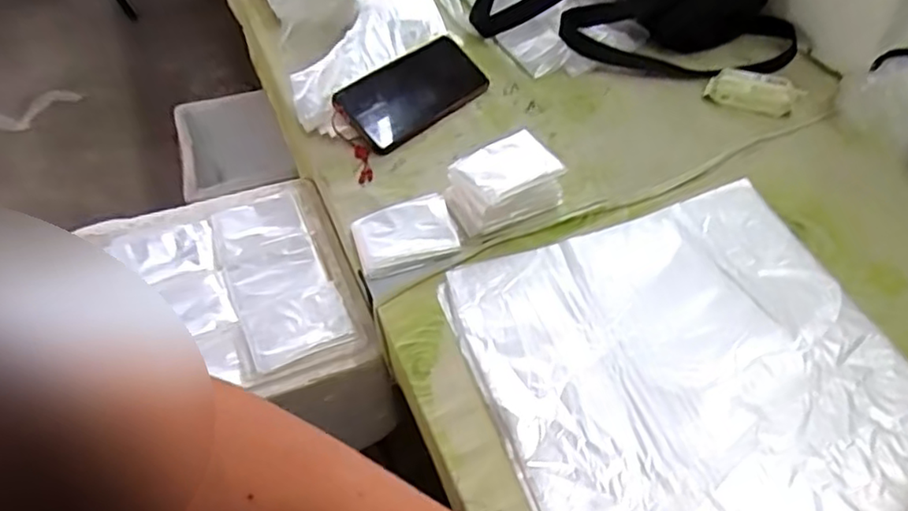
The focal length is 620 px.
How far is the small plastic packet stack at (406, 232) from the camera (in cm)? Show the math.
Edge pixels: (356, 254), (454, 221)
Physical span ≈ 9.1 cm
Span in pixels = √((454 − 356)² + (254 − 221)²) = 103 px
Depth = focal length × physical span / span in pixels = 620 × 9.1 / 103 = 54.8 cm
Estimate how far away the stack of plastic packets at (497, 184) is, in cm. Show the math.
Edge pixels: (448, 209), (560, 161)
Physical span ≈ 11.1 cm
Span in pixels = √((560 − 448)² + (209 − 161)²) = 122 px
Depth = focal length × physical span / span in pixels = 620 × 11.1 / 122 = 56.4 cm
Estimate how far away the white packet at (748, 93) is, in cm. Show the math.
Edge pixels: (706, 82), (796, 103)
Physical span ≈ 10.2 cm
Span in pixels = √((796 − 706)² + (103 − 82)²) = 92 px
Depth = focal length × physical span / span in pixels = 620 × 10.2 / 92 = 68.7 cm
